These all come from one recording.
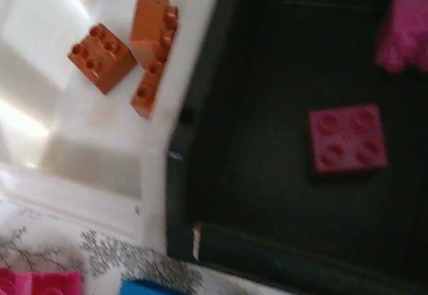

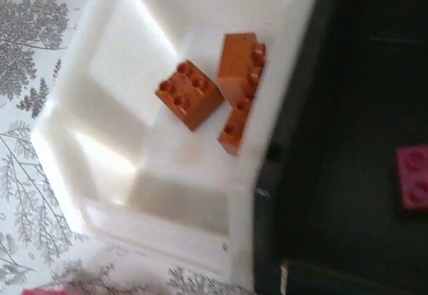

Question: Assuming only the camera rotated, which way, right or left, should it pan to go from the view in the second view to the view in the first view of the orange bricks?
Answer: Right

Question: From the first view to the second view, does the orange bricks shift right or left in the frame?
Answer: Right

